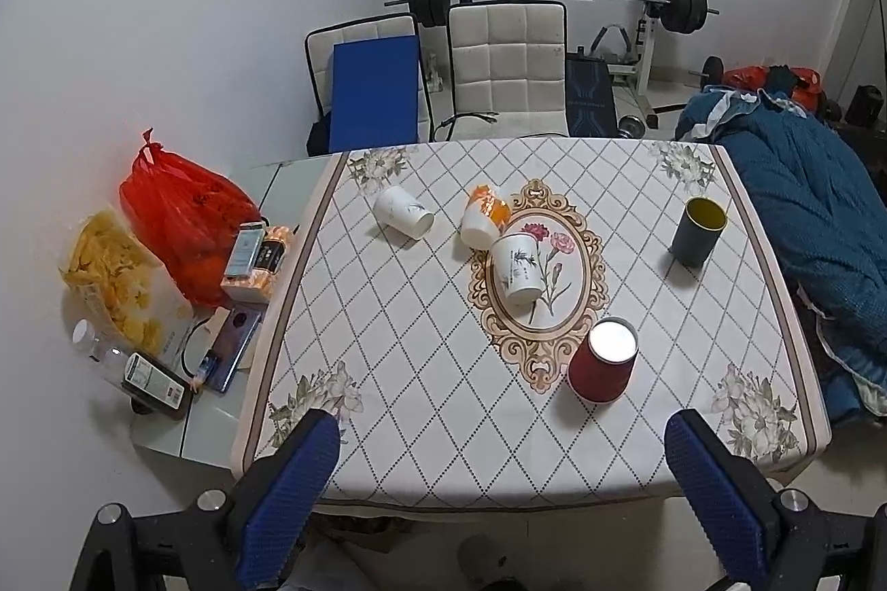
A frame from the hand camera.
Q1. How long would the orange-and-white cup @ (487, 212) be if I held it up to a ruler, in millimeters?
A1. 102 mm

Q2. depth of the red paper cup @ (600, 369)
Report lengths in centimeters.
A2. 46.1 cm

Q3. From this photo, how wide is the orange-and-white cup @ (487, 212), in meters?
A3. 0.066 m

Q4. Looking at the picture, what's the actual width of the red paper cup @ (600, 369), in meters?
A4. 0.069 m

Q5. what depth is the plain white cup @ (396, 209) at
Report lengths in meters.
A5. 0.658 m

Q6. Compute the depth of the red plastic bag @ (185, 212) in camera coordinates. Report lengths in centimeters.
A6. 55.9 cm

